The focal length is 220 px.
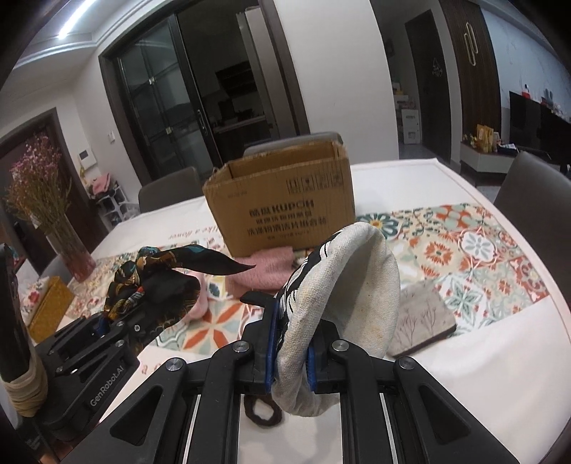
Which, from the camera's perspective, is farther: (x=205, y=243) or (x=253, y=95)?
(x=253, y=95)

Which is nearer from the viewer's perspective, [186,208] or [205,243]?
[205,243]

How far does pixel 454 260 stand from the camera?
0.917 feet

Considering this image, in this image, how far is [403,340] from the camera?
0.683ft

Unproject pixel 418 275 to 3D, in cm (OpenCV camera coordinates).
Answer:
(19.0, 4.3, 28.3)

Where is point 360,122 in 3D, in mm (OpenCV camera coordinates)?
(462, -797, 1204)

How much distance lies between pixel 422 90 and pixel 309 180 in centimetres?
347.9

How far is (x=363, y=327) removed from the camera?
0.386 ft

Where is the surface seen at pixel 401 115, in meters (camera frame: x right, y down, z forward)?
(1.738, -2.018, 2.642)

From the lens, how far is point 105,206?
1.59 metres

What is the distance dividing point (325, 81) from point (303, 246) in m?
1.24

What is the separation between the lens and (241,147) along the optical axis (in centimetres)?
325.6

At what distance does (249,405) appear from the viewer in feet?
0.63

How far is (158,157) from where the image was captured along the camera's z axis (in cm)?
161.3

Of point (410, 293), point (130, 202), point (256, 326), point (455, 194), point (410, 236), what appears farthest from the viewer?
point (130, 202)

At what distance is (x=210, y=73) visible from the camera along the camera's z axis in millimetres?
2584

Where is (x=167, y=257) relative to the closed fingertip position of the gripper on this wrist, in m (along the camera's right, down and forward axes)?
(-0.096, -0.027, 0.024)

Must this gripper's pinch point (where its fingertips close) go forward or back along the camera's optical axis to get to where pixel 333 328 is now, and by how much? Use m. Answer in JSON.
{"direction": "back", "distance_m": 0.037}

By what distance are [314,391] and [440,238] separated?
1.220ft

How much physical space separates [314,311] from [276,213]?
10.67 inches

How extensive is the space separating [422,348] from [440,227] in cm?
25.0

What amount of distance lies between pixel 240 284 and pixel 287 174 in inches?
6.77

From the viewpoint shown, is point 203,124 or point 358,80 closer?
point 358,80

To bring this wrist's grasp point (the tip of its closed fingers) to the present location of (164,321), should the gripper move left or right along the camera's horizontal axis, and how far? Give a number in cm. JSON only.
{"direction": "left", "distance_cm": 9.6}

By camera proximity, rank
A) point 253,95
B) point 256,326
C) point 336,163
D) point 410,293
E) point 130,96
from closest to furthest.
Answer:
point 256,326
point 410,293
point 336,163
point 130,96
point 253,95

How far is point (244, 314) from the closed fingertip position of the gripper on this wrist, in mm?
202

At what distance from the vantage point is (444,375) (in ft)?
0.54
